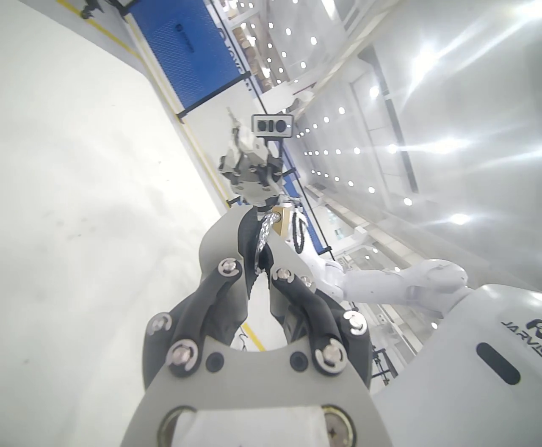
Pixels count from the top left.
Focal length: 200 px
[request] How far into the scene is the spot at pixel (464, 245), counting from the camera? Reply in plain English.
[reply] Looks like 4.44 metres.
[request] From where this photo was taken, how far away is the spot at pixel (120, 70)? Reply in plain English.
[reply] 0.44 metres, roughly.
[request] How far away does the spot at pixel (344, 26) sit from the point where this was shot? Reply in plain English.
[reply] 4.17 metres from the camera.
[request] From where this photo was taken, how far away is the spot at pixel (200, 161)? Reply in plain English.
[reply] Around 3.07 metres.
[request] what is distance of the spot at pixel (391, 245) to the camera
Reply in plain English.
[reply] I'd estimate 5.51 metres.
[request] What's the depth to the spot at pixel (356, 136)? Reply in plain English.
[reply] About 5.72 metres from the camera.
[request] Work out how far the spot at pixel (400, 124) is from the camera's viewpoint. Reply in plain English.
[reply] It's roughly 4.39 metres from the lens.
